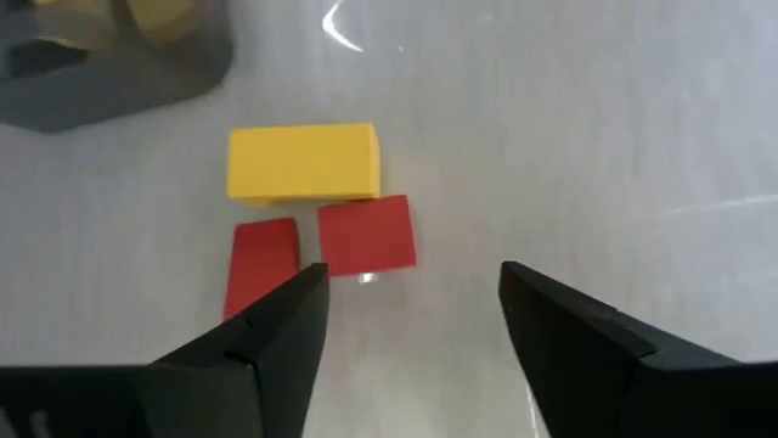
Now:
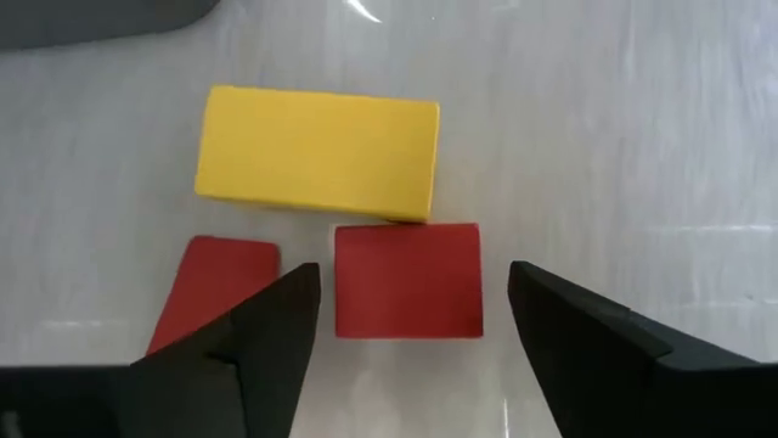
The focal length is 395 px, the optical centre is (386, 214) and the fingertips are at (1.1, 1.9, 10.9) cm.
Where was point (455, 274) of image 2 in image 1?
[394, 227]
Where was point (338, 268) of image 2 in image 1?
[321, 233]
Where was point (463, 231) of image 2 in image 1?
[397, 200]
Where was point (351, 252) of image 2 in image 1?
[329, 222]
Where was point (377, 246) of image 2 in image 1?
[345, 216]
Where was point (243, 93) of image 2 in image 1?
[251, 133]
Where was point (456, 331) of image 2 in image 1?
[399, 263]
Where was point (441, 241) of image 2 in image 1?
[384, 208]
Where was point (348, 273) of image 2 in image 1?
[328, 235]
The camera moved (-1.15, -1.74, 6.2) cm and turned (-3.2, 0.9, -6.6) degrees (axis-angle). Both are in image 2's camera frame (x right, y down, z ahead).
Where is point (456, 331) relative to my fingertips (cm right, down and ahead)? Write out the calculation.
Same point in image 1: (399, 263)
Lens distortion: small
Without the rotation = (399, 263) rotated by (3.2, -0.9, 6.6) degrees = (388, 242)
Disparity in y = 242 - 331 = -89 px
Pixels from centre = 242 - 214 = 28 px
Depth = (focal length · move down - pixels from centre · move ahead) / disparity = (395 · (-1.74) - 28 · 6.2) / (-89) = (-687.3 - 173.6) / (-89) = -860.9 / (-89) = 9.7 cm
Right of the camera = (x - centre x) · depth / focal length = (456 - 386) · 9.7 / 395 = 1.7 cm
Down from the camera = (y - centre y) · depth / focal length = (331 - 214) · 9.7 / 395 = 2.9 cm
Offset = (right, down, depth) - fingertips = (1.7, 2.9, 9.7) - (1.1, 1.9, 10.9) = (0.6, 1.0, -1.2) cm
If I closed now, would that point be between the fingertips? yes
